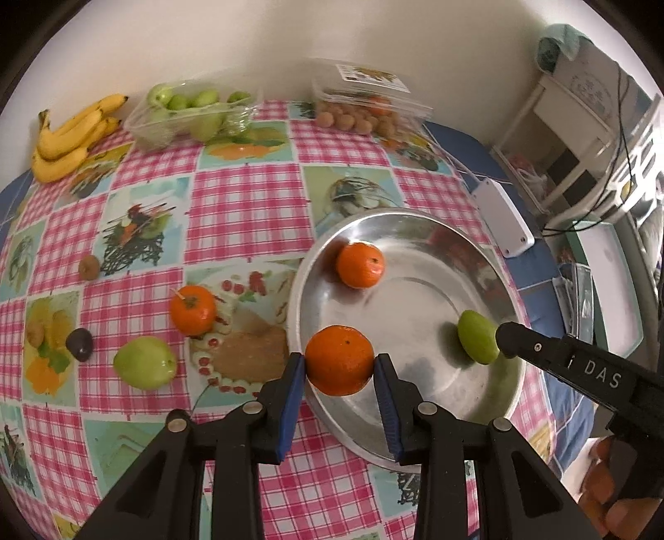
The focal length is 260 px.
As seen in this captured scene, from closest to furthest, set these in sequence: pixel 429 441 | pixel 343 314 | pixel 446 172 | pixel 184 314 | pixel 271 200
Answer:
pixel 429 441 → pixel 184 314 → pixel 343 314 → pixel 271 200 → pixel 446 172

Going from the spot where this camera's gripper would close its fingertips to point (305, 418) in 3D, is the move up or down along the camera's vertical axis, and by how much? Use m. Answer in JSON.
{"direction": "down", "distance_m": 0.058}

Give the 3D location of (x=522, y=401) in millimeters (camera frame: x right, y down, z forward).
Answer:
(211, 124, 213)

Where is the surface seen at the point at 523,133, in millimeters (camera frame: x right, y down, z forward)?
(457, -387, 403)

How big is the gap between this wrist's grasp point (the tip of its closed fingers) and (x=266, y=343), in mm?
78

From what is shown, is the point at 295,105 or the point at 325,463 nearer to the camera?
the point at 325,463

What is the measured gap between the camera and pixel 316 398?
14.8 cm

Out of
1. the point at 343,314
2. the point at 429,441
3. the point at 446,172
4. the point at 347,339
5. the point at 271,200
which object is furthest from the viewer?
the point at 446,172

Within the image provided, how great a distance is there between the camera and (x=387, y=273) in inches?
9.30

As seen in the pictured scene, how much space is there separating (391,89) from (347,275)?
0.945ft

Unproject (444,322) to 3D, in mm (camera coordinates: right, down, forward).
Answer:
(105, 29, 231)

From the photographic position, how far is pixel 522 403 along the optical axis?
0.694ft

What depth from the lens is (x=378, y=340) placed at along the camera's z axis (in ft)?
0.685

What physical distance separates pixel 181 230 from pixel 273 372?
0.158 metres

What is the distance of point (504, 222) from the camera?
0.942 feet

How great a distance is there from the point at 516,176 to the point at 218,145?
597mm

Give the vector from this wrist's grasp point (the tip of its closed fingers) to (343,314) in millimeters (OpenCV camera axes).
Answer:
(6, -16, 79)

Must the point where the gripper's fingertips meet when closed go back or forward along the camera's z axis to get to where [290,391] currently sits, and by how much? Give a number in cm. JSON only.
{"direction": "back", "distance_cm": 4.5}

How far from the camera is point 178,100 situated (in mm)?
242

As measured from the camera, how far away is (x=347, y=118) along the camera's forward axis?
0.312m

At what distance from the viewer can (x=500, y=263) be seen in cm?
28.9

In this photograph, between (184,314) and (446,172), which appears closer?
(184,314)

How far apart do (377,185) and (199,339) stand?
9.88 inches

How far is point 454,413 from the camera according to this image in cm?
19.2

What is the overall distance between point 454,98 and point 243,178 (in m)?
0.464

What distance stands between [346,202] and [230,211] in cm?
12.1
